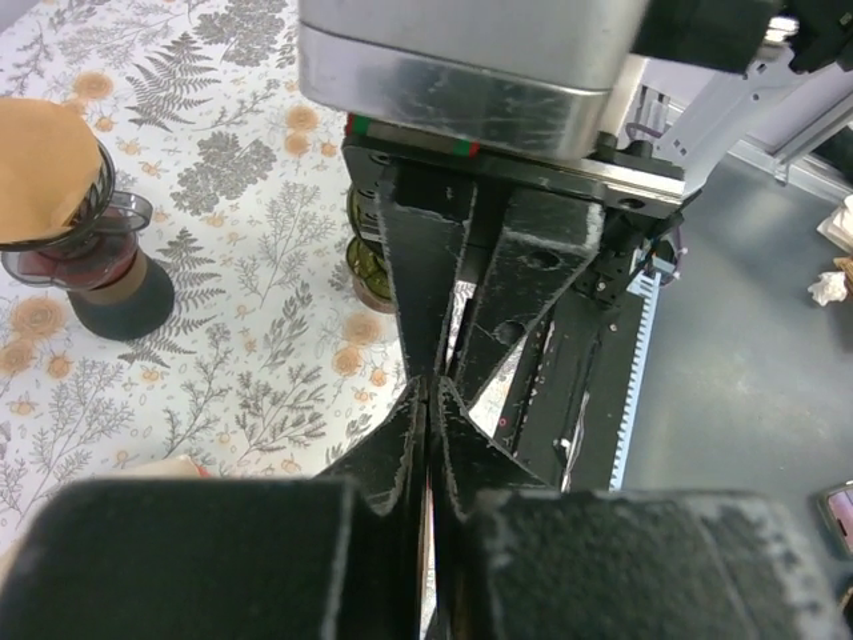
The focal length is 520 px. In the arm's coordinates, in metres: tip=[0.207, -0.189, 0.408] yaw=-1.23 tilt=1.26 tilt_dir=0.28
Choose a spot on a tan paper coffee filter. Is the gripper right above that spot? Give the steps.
Tan paper coffee filter: at (48, 147)
Where the gripper would land: (356, 492)
Gap right in the image ~ -0.220 m
Gap up in the image ~ 0.193 m
Image right, in the arm's axes = (cos(yaw), sin(yaw)) = (cos(-1.23), sin(-1.23)) = (0.334, -0.942)
Image up, in the arm's axes = (-sin(yaw), cos(yaw)) = (0.942, 0.334)
Move = gap right * image right + gap up * image up = -0.220 * (0.334, -0.942) + 0.193 * (0.942, 0.334) = (0.108, 0.272) m
Target = tip + move = (0.207, -0.189) + (0.108, 0.272) = (0.315, 0.083) m
Distance to move = sqrt(0.108**2 + 0.272**2) = 0.293 m
Lined up (within 0.02 m)? 0.293 >= 0.02, so no
